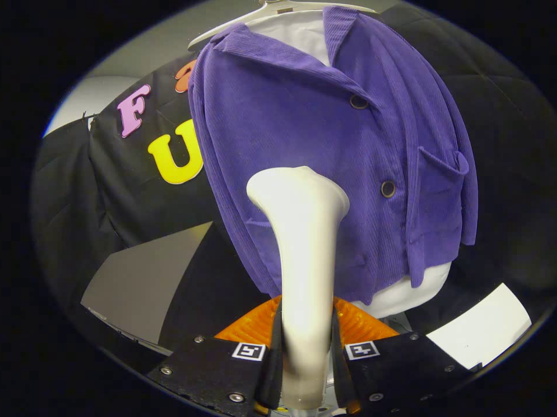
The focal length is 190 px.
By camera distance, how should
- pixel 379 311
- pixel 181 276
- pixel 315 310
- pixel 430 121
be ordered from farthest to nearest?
1. pixel 379 311
2. pixel 181 276
3. pixel 430 121
4. pixel 315 310

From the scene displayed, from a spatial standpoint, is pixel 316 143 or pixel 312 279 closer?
pixel 312 279

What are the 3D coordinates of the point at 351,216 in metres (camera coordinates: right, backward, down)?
(0.092, -0.227, 0.011)

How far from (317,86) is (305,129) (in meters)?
0.07

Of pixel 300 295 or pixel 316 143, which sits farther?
pixel 316 143

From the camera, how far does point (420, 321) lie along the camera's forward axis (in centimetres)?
61.8

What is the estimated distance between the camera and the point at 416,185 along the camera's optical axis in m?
0.18

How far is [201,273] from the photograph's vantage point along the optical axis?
290 mm

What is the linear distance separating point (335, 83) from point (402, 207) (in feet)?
0.61

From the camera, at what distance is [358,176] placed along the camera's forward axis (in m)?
0.21

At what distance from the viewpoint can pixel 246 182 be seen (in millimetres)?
246

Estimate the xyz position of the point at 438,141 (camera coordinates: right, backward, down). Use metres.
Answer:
(0.195, -0.160, -0.102)

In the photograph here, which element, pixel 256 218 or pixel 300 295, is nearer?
pixel 300 295

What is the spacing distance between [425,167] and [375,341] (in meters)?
0.22

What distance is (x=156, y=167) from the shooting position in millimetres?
817

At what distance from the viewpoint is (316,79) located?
160mm

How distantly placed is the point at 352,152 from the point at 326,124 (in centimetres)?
4.9

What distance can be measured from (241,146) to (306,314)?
217 millimetres

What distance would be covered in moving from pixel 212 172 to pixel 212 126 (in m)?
0.07

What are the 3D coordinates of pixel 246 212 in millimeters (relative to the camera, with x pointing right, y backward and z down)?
(-46, -265, 7)

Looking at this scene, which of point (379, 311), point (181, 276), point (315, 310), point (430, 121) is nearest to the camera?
point (315, 310)

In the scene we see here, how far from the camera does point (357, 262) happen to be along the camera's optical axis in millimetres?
239

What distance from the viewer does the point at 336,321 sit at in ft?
0.29
